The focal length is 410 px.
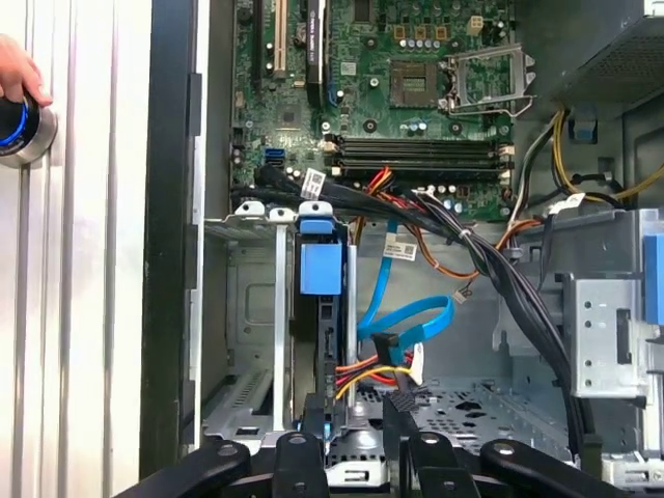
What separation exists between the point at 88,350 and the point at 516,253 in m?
0.379

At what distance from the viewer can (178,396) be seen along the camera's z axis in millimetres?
195

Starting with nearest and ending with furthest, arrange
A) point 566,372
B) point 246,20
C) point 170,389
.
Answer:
point 170,389, point 566,372, point 246,20

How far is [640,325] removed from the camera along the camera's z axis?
211 mm

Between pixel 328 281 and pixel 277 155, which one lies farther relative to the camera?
pixel 277 155

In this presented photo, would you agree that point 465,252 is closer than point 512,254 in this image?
No

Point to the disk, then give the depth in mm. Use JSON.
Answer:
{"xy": [319, 273], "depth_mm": 215}

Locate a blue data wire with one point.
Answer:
(423, 333)

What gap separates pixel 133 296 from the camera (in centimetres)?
37.2

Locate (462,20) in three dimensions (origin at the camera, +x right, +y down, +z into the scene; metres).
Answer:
(0.119, -0.209, 0.364)

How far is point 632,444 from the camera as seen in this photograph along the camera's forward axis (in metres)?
0.218

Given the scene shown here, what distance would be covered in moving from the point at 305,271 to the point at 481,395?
0.725ft

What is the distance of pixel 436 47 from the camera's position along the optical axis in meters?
0.358

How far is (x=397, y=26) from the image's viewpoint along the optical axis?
357mm

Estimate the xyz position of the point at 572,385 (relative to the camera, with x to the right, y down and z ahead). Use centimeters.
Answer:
(12.8, 7.0, 21.5)

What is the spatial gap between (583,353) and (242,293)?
261mm

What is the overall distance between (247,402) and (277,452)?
0.560 ft

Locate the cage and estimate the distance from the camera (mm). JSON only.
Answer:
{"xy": [244, 310], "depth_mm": 367}

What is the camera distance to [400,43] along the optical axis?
360 millimetres

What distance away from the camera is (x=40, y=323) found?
37.0cm
